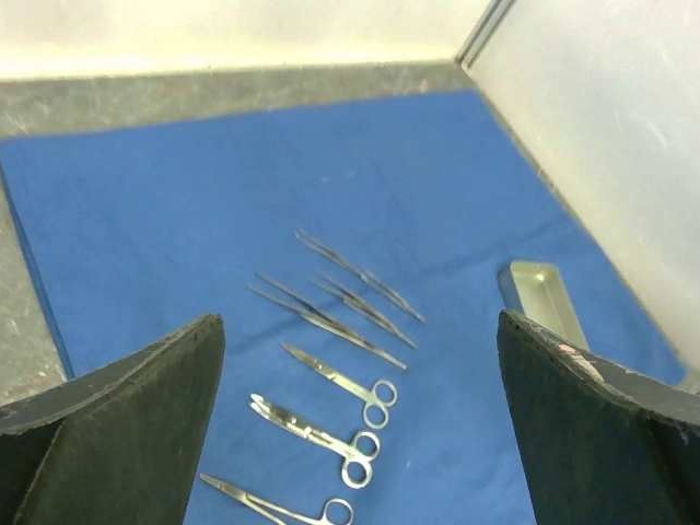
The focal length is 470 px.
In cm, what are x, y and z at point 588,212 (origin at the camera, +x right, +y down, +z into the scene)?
(41.8, -8.7, 80.8)

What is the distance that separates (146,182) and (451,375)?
40.5cm

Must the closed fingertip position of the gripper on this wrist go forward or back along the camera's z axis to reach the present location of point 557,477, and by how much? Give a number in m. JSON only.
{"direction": "back", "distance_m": 0.049}

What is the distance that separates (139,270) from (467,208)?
0.45 m

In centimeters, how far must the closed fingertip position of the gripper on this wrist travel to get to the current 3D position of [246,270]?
38.3

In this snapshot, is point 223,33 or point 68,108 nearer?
point 68,108

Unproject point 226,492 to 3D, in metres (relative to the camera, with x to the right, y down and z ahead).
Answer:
(-0.104, 0.196, 0.402)

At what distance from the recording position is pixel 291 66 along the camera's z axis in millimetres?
723

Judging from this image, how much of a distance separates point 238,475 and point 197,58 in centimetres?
53.5

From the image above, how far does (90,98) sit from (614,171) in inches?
30.29

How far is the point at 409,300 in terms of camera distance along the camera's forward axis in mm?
572

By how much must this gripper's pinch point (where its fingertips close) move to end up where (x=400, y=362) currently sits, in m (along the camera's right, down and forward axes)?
(0.054, 0.092, 0.373)

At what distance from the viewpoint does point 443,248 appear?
63.4cm

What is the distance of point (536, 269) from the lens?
661 mm

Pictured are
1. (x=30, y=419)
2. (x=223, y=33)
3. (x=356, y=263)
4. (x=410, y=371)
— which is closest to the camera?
(x=30, y=419)

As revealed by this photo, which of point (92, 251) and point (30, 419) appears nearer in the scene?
point (30, 419)

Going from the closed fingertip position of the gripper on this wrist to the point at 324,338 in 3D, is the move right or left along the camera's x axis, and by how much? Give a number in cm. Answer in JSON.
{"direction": "left", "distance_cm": 3.0}

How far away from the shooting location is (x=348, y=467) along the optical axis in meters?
0.45

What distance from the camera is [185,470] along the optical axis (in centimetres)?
11.7

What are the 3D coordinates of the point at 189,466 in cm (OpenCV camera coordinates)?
(-4.0, 5.1, 12.0)

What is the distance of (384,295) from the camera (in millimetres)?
562

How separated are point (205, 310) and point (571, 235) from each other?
0.58 meters

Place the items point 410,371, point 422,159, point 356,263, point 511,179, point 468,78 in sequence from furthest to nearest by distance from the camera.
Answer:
1. point 468,78
2. point 511,179
3. point 422,159
4. point 356,263
5. point 410,371

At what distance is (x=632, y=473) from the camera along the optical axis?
7.2 cm

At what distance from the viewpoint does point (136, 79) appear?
0.60 m

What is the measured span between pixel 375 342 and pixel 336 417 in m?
0.10

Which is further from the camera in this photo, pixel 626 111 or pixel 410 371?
pixel 626 111
